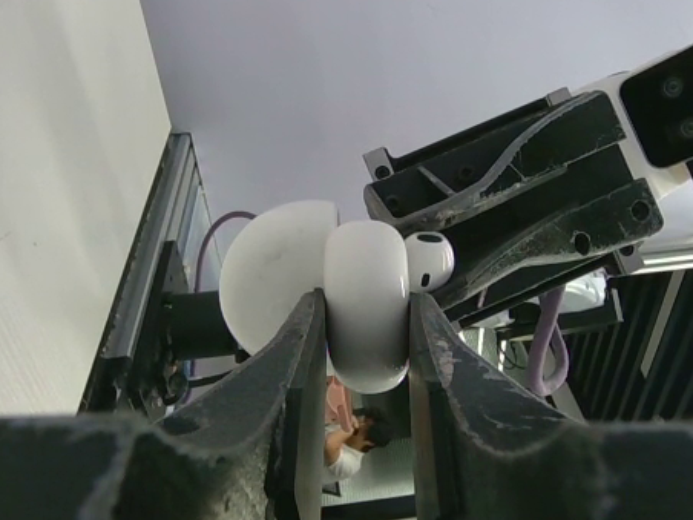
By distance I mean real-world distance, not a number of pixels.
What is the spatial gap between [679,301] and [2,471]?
3.470 metres

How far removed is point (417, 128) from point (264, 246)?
68.4 centimetres

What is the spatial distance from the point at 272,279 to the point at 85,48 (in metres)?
0.385

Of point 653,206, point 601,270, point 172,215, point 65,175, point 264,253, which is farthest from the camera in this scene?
point 172,215

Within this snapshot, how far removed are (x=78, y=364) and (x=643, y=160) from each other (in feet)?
1.183

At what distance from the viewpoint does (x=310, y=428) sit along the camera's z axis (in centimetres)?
7.1

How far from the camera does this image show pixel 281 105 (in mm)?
770

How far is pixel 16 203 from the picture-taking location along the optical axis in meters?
0.339

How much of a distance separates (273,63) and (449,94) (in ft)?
0.767

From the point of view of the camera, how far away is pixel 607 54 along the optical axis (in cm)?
76.0

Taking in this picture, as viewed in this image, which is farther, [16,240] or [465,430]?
[16,240]

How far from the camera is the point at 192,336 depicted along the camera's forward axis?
1.801 feet

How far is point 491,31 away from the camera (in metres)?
0.727

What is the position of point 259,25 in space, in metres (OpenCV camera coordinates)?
(-0.103, -0.280, 0.701)

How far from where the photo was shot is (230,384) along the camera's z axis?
0.298 ft

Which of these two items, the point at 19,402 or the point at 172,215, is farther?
the point at 172,215

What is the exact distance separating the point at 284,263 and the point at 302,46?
62.5 centimetres

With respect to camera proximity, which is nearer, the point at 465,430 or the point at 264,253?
the point at 465,430

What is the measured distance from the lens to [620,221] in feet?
0.703

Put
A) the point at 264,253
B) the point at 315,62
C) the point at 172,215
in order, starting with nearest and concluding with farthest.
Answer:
the point at 264,253, the point at 172,215, the point at 315,62

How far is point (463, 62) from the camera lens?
751 millimetres

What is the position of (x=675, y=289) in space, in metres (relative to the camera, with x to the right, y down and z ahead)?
(1.709, 0.152, 3.023)

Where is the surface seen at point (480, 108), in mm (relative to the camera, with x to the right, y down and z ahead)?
(183, -207, 797)
